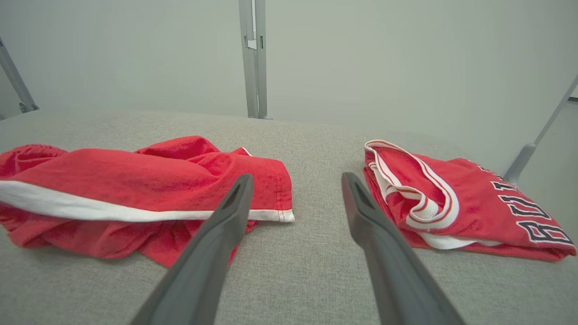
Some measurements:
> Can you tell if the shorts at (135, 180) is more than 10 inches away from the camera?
No.
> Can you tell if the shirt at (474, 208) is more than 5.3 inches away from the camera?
Yes.
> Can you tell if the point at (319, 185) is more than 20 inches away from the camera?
No.
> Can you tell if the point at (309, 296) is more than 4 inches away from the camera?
Yes.
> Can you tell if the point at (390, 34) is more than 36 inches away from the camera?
No.
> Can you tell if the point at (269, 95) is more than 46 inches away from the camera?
No.
